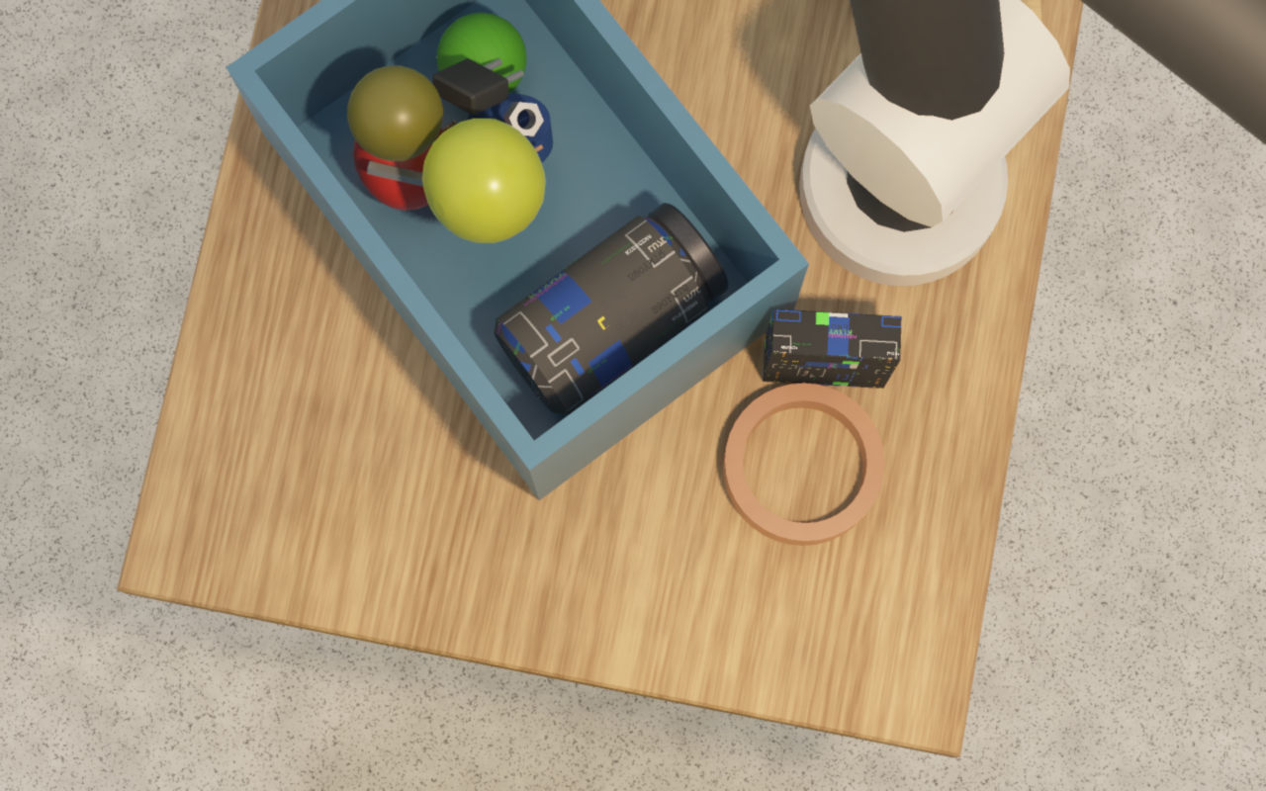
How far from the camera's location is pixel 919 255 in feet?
4.182

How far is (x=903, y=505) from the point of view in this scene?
1.280 meters

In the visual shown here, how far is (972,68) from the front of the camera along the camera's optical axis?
3.477 feet

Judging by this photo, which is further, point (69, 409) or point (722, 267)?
point (69, 409)

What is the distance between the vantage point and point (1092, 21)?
2222mm

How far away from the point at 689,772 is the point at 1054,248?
0.668m

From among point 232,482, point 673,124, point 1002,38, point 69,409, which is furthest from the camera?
point 69,409

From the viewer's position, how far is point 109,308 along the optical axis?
2162 mm

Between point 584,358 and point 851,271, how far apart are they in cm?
19.2

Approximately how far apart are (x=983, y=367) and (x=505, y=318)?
30.4 centimetres

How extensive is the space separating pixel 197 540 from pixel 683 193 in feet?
1.222

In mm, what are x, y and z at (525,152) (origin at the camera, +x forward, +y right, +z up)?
(1191, -62, 140)

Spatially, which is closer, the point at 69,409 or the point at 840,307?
the point at 840,307

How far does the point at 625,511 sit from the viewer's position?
1.279 m

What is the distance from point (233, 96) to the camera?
7.240 ft

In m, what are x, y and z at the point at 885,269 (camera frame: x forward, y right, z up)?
(1.275, 0.156, 0.078)

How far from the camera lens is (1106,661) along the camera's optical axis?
208.9 centimetres
